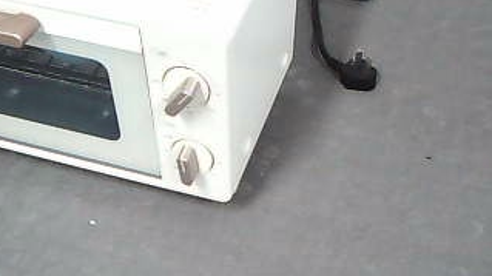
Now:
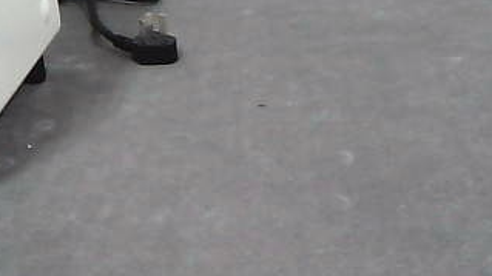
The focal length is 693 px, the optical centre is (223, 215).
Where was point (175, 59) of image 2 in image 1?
[373, 86]
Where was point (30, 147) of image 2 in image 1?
[261, 175]
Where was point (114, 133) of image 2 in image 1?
[318, 169]
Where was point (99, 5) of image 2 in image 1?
[322, 0]
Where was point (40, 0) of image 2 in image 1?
[282, 59]
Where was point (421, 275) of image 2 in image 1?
out of view
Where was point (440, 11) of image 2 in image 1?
out of view
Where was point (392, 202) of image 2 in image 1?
out of view
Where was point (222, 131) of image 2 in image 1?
[393, 182]
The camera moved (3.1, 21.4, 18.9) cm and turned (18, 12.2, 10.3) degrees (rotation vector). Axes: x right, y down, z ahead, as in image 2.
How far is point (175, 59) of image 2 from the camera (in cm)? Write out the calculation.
In image 1: (373, 86)
Lens distortion: small
With the camera's turn undone = (373, 86) rotated by (-18, -12.2, -10.3) degrees = (217, 295)
Disparity in y = 295 - 59 = 236 px
Pixels from centre = 295 - 215 = 80 px
Depth = (focal length * move down - pixels from centre * move ahead) / disparity = (693 * 21.4 - 80 * 18.9) / 236 = (14830.2 - 1512) / 236 = 13318.2 / 236 = 56.4 cm
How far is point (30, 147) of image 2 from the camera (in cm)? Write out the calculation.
In image 1: (261, 175)
Lens distortion: small
With the camera's turn undone = (261, 175) rotated by (-18, -12.2, -10.3) degrees = (123, 405)
Disparity in y = 405 - 147 = 258 px
Pixels from centre = 405 - 215 = 190 px
Depth = (focal length * move down - pixels from centre * move ahead) / disparity = (693 * 21.4 - 190 * 18.9) / 258 = (14830.2 - 3591) / 258 = 11239.2 / 258 = 43.6 cm
